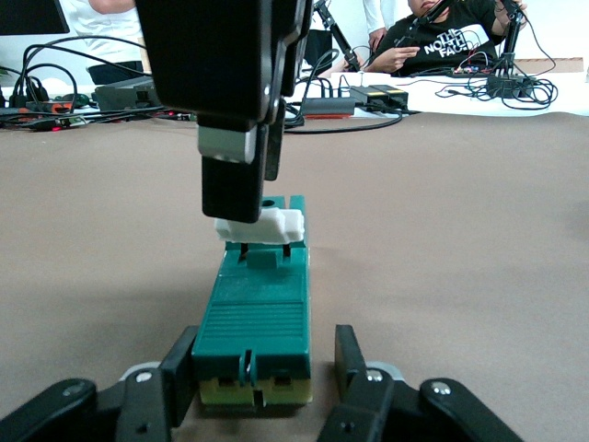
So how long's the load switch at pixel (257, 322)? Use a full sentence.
The physical length of the load switch at pixel (257, 322) comes to roughly 69 mm.

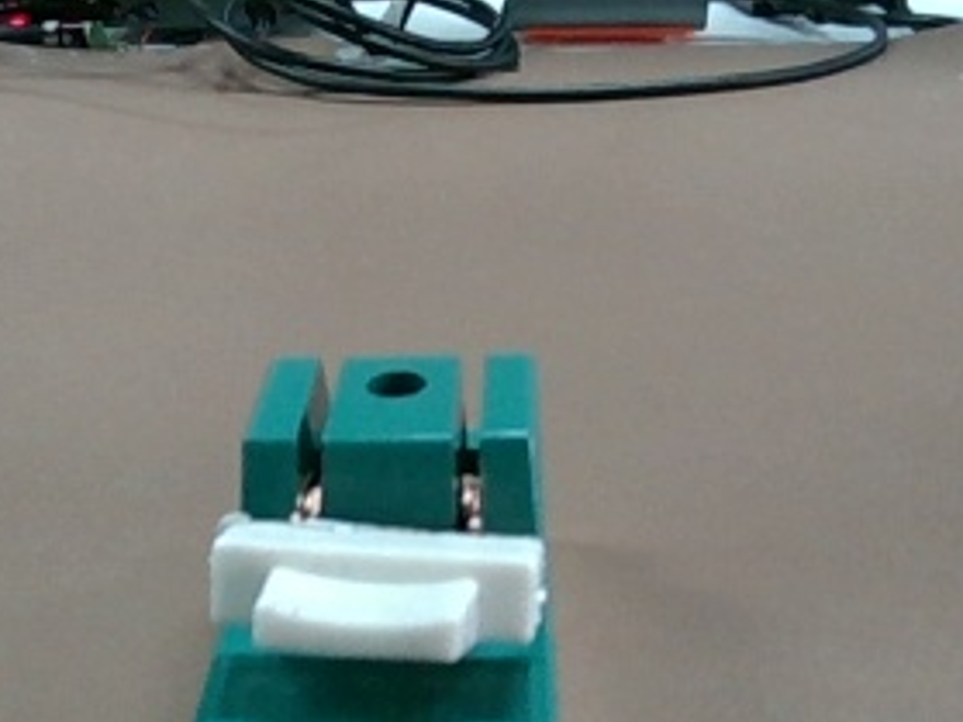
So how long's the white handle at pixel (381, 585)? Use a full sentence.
The physical length of the white handle at pixel (381, 585) comes to roughly 38 mm.

